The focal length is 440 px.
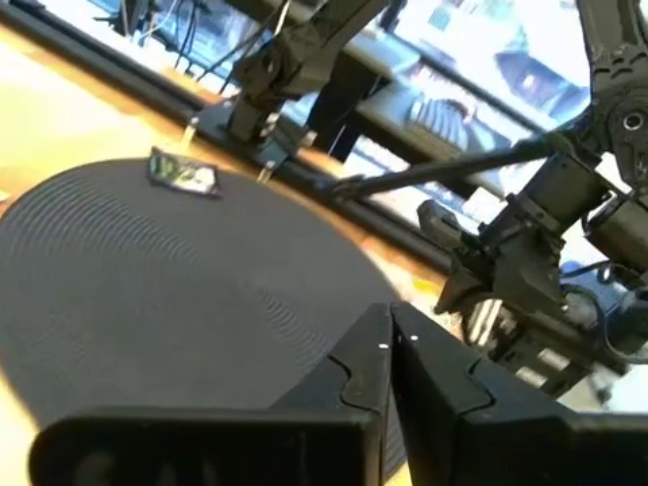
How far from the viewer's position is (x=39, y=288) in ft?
0.96

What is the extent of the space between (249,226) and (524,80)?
10.683ft

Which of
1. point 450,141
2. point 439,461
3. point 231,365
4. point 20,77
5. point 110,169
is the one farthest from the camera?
point 450,141

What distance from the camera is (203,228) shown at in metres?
0.43

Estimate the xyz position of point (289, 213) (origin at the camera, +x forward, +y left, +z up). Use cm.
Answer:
(52.9, 4.1, 3.5)

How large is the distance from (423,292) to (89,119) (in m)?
0.43

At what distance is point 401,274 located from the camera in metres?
0.55

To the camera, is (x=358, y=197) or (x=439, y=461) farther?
(x=358, y=197)

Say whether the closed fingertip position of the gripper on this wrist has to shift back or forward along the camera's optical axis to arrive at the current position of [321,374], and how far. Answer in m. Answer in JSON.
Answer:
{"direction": "back", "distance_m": 0.041}

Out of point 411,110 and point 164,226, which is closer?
point 164,226

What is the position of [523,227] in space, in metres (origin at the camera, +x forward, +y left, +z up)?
(0.395, -0.183, 0.014)

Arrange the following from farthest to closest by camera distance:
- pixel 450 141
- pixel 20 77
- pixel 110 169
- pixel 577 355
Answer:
pixel 450 141
pixel 577 355
pixel 20 77
pixel 110 169

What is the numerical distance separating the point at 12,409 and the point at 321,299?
260 millimetres

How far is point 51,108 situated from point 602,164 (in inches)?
21.20

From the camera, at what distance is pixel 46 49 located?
1.823 feet

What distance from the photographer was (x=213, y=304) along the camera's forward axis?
358 millimetres

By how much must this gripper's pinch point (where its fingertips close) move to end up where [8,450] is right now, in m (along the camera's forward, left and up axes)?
(0.111, 0.171, -0.084)

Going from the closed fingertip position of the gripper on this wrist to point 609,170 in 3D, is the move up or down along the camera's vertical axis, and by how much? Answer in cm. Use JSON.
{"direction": "up", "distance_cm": 8.2}

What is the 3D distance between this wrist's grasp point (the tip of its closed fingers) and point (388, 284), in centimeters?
41.3

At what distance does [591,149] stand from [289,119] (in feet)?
1.36

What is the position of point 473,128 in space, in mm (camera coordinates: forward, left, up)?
(1162, -401, 306)

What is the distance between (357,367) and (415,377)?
0.01m

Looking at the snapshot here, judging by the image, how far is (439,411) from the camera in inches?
2.39

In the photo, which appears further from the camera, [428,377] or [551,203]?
[551,203]

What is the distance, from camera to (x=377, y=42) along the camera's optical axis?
3.297 ft

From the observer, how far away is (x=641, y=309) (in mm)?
590

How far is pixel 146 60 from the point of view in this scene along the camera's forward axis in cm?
64.8
